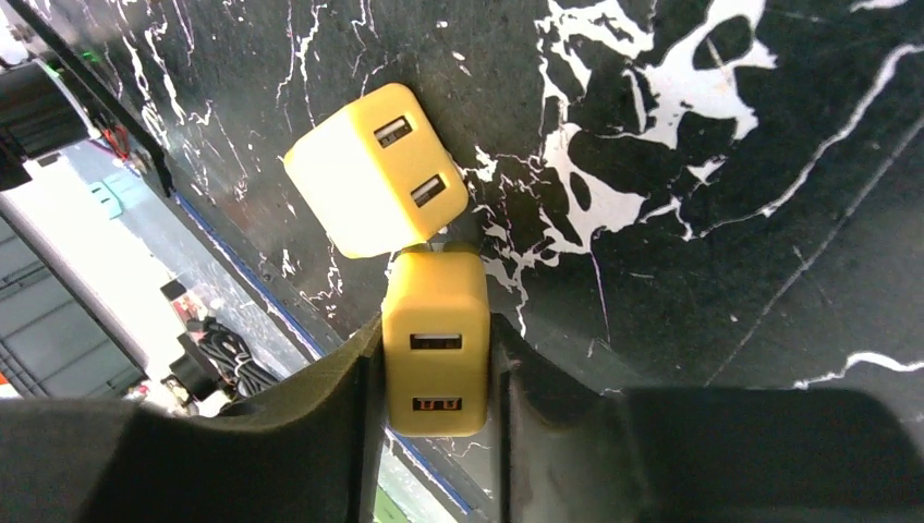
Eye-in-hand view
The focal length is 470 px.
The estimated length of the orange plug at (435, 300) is 0.05 meters.
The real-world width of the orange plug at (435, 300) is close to 0.03 meters.
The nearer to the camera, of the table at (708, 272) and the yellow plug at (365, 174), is the table.
